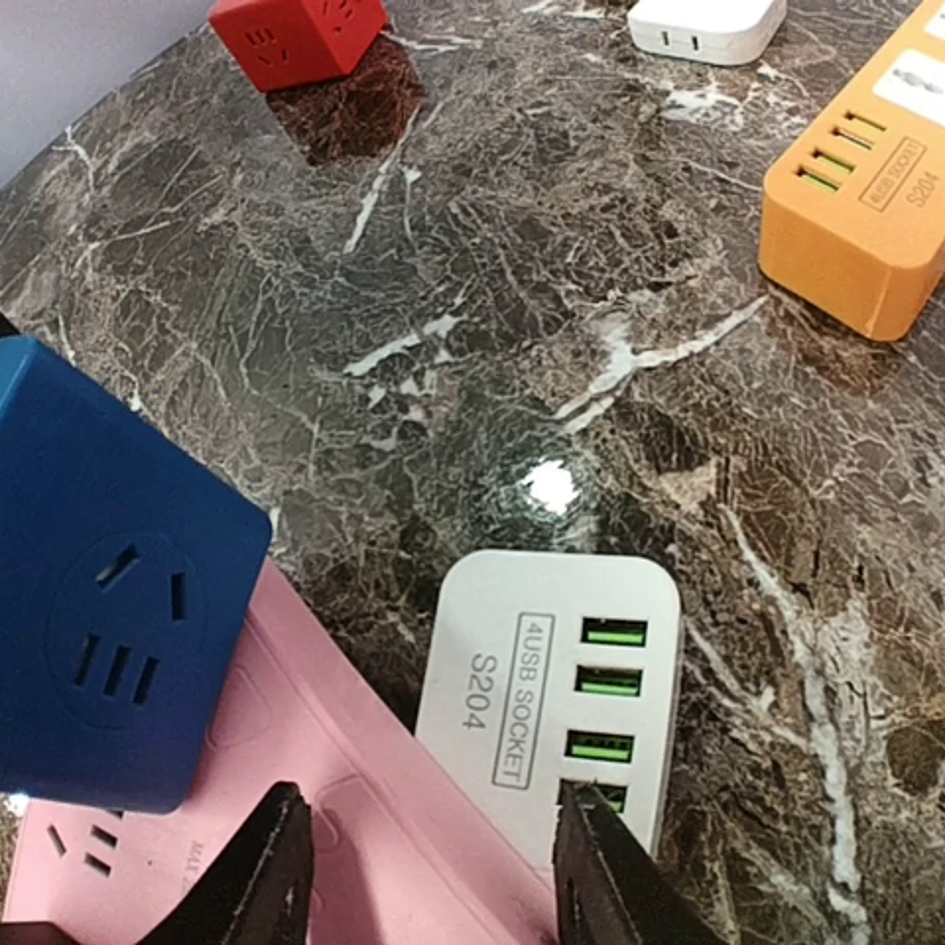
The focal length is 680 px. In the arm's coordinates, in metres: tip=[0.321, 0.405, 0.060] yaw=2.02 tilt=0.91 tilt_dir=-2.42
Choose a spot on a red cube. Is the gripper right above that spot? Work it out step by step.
Red cube: pixel (288, 44)
Where the gripper would land: (436, 816)
Error right in the image ≈ -0.088 m
Error up in the image ≈ 0.315 m
Image right, in the arm's axes = (cos(yaw), sin(yaw)) = (cos(2.02), sin(2.02)) = (-0.434, 0.901)
Image up, in the arm's axes = (-sin(yaw), cos(yaw)) = (-0.901, -0.434)
Move = error right × image right + error up × image up = -0.088 × (-0.434, 0.901) + 0.315 × (-0.901, -0.434) = (-0.246, -0.216) m
New position = tip + move = (0.321, 0.405) + (-0.246, -0.216) = (0.075, 0.189) m
Distance to move = √((-0.246)² + (-0.216)²) = 0.327 m
Lined up (within 0.02 m)? 0.327 ≥ 0.02, so no
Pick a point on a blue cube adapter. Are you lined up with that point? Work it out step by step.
Blue cube adapter: pixel (40, 571)
Where the gripper would land: (436, 816)
Error right in the image ≈ -0.037 m
Error up in the image ≈ 0.029 m
Image right, in the arm's axes = (cos(yaw), sin(yaw)) = (cos(2.02), sin(2.02)) = (-0.434, 0.901)
Image up, in the arm's axes = (-sin(yaw), cos(yaw)) = (-0.901, -0.434)
Move = error right × image right + error up × image up = -0.037 × (-0.434, 0.901) + 0.029 × (-0.901, -0.434) = (-0.010, -0.046) m
New position = tip + move = (0.321, 0.405) + (-0.010, -0.046) = (0.311, 0.359) m
Distance to move = √((-0.010)² + (-0.046)²) = 0.047 m
Lined up (within 0.02 m)? 0.047 ≥ 0.02, so no
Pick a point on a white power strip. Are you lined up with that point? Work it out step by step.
White power strip: pixel (552, 688)
Where the gripper would land: (436, 816)
Error right in the image ≈ 0.014 m
Error up in the image ≈ 0.022 m
Image right, in the arm's axes = (cos(yaw), sin(yaw)) = (cos(2.02), sin(2.02)) = (-0.434, 0.901)
Image up, in the arm's axes = (-sin(yaw), cos(yaw)) = (-0.901, -0.434)
Move = error right × image right + error up × image up = 0.014 × (-0.434, 0.901) + 0.022 × (-0.901, -0.434) = (-0.026, 0.003) m
New position = tip + move = (0.321, 0.405) + (-0.026, 0.003) = (0.295, 0.408) m
Distance to move = √((-0.026)² + 0.003²) = 0.026 m
Lined up (within 0.02 m)? 0.026 ≥ 0.02, so no
